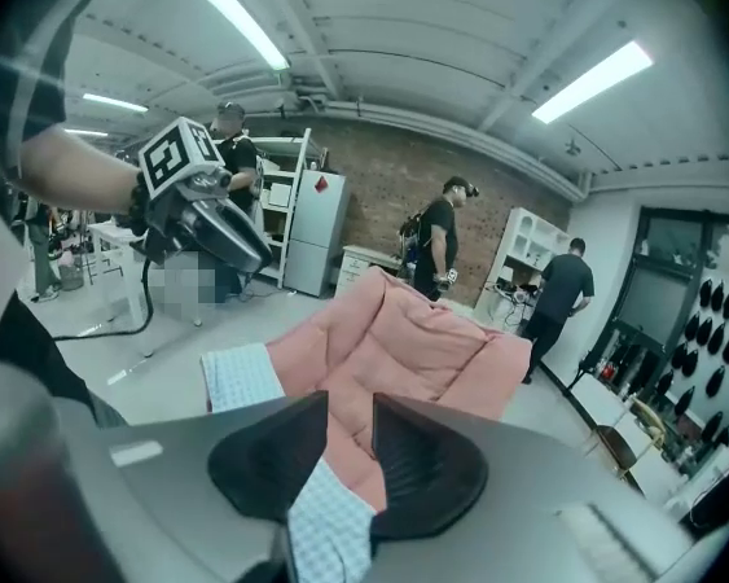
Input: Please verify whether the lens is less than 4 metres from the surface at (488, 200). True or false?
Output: true
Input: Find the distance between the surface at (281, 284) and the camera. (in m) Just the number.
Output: 2.42
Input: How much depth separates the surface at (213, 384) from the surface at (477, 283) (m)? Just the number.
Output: 2.29
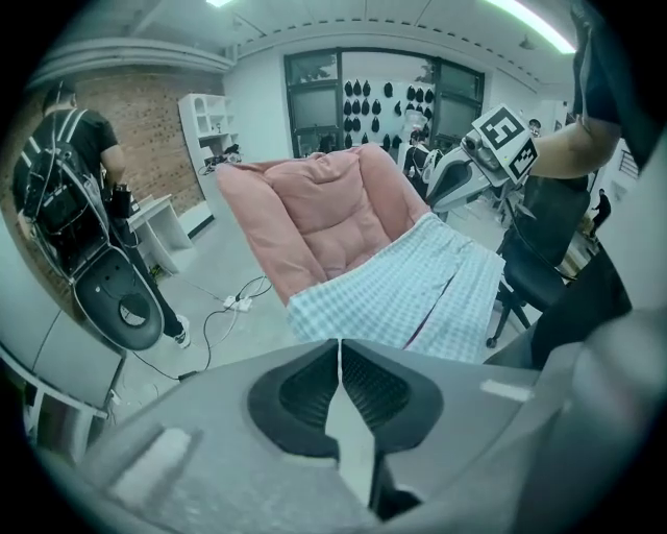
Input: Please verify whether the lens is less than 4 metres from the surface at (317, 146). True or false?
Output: true
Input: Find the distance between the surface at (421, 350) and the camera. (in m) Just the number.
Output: 0.25
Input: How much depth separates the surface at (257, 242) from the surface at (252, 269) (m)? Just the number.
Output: 1.02
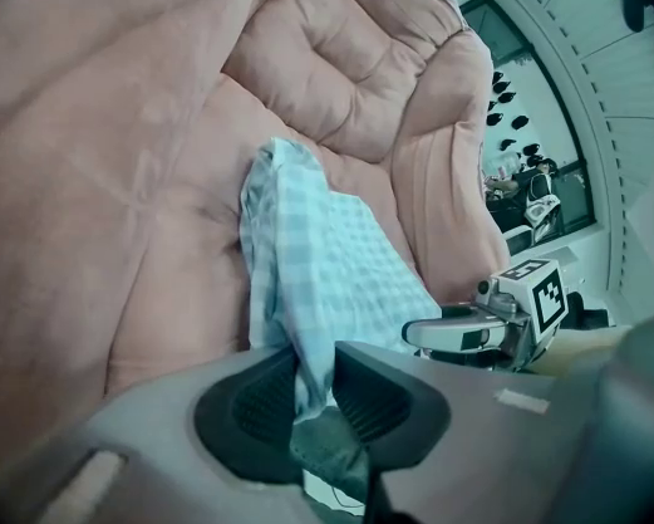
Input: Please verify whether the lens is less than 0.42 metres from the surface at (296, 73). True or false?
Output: true
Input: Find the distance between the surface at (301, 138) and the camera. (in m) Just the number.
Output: 0.28
